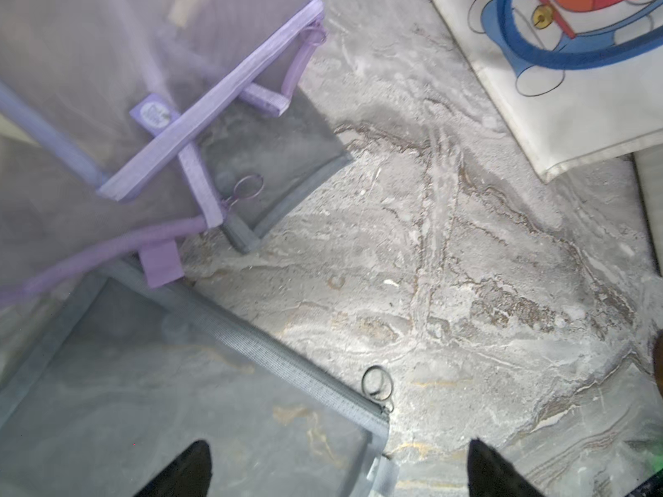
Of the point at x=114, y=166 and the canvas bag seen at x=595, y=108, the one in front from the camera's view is the point at x=114, y=166.
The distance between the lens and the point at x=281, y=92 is 19.7 centimeters.
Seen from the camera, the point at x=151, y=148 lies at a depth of 16.1 centimeters.
